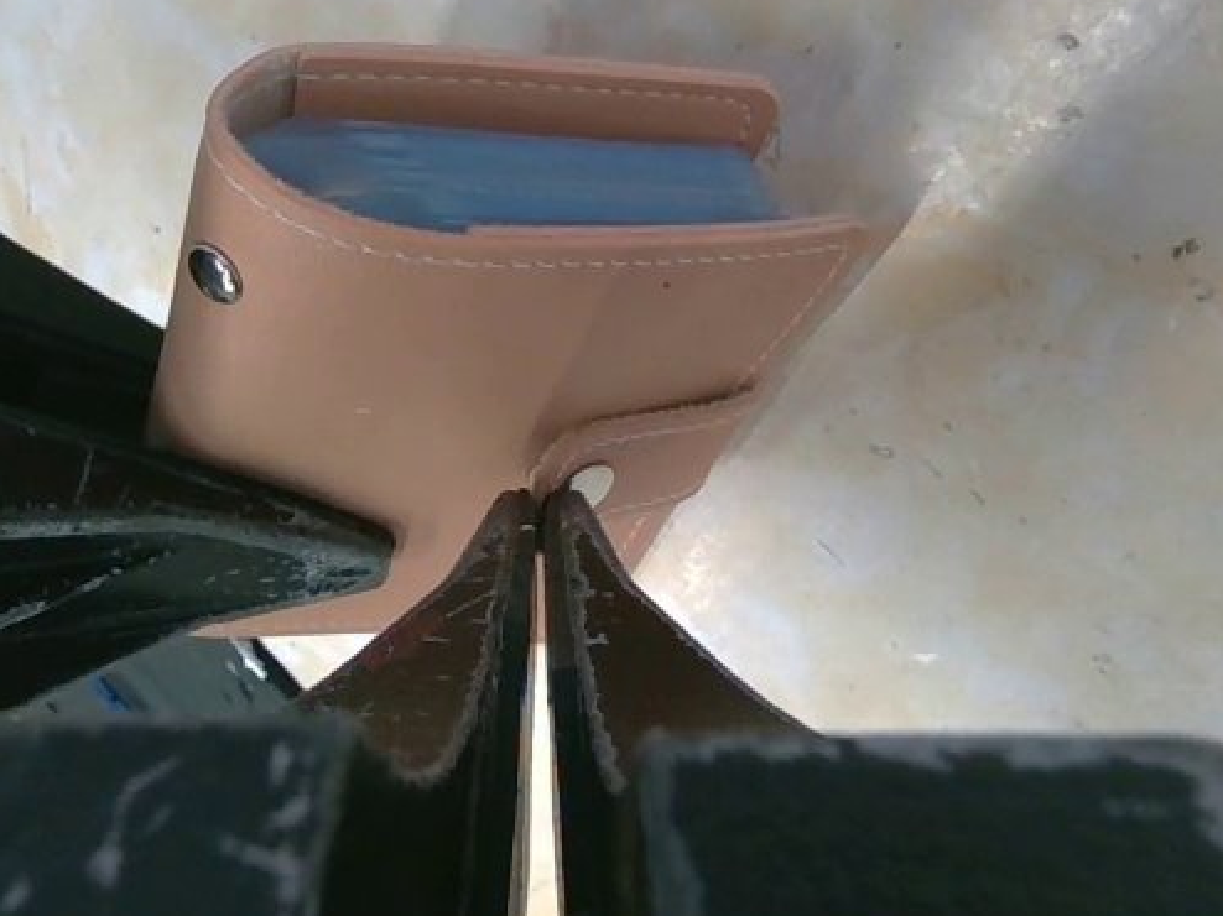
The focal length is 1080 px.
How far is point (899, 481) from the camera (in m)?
0.157
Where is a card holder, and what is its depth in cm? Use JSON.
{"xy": [407, 370], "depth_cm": 12.1}
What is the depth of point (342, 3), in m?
0.188
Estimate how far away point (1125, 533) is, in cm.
14.1
